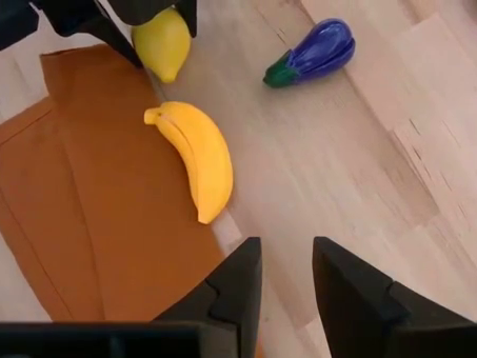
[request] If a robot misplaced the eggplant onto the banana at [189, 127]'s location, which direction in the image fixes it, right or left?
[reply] Right.
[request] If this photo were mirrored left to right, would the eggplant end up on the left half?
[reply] Yes.
